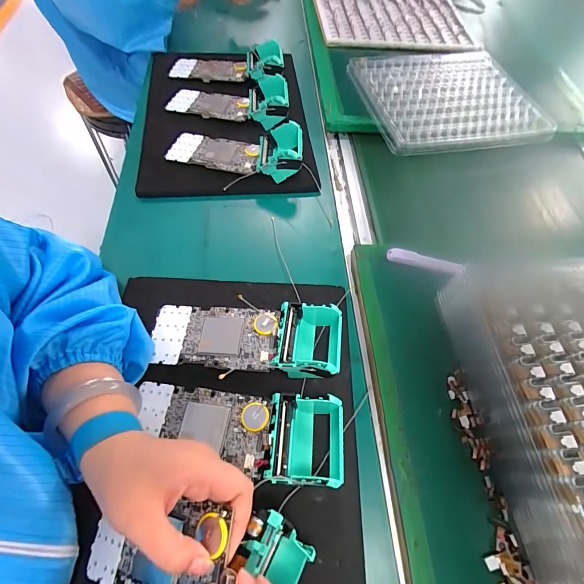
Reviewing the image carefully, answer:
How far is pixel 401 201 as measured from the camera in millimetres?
671

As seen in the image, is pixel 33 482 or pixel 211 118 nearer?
pixel 33 482

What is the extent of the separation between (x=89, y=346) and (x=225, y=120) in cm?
41.0

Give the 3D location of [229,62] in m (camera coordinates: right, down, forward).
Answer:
(-0.115, -0.425, 0.619)

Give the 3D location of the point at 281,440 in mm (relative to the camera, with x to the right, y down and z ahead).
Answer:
(-8, 126, 288)

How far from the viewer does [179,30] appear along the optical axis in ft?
2.227

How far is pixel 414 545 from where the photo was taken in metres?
0.276

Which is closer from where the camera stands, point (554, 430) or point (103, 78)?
point (554, 430)

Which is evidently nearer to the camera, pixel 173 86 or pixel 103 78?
pixel 173 86

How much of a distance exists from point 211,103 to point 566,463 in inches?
24.97

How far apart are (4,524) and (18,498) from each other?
0.017 metres

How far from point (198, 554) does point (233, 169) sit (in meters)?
0.425

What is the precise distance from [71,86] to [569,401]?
1.349m

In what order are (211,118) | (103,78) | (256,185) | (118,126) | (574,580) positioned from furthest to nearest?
(118,126)
(103,78)
(211,118)
(256,185)
(574,580)

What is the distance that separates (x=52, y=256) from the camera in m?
0.321

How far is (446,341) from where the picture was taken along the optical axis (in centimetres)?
35.8

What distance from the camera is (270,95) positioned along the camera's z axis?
51.9 cm

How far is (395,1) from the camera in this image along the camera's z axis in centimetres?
81.3

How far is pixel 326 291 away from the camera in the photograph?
0.397 metres

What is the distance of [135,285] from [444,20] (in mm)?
862

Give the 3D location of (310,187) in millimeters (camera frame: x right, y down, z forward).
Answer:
(27, -150, 482)

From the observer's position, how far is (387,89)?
56.9 centimetres

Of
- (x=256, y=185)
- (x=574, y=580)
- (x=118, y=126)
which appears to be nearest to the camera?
(x=574, y=580)
